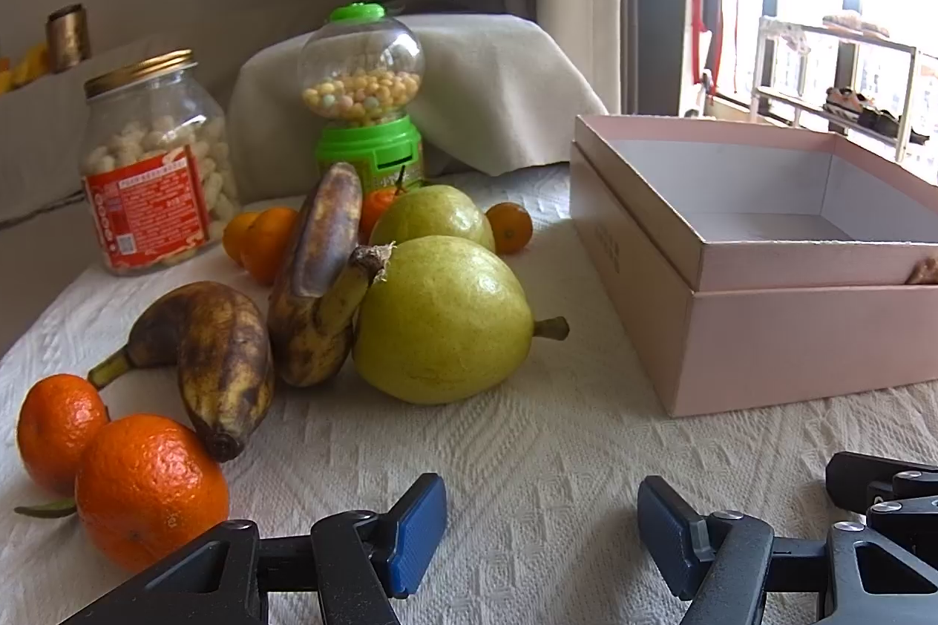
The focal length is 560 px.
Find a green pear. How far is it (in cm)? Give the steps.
Location: (427, 211)
Opposite edges: (383, 213), (485, 219)
Size in the image = √((485 − 383)² + (219 − 213)²) = 102 px
Real size ≈ 4.4 cm
Distance from the camera = focal length × real size ÷ size in the image = 560 × 4.4 ÷ 102 = 24.2 cm
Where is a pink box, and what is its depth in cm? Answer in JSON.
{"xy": [752, 254], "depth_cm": 16.0}
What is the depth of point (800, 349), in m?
0.183
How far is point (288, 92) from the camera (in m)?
0.348
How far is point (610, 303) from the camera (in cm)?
26.0
